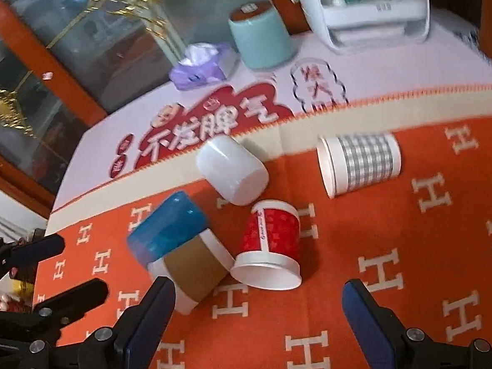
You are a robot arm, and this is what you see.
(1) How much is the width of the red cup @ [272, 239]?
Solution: 58mm
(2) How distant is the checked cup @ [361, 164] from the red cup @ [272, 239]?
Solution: 124mm
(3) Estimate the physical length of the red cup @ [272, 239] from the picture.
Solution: 100mm
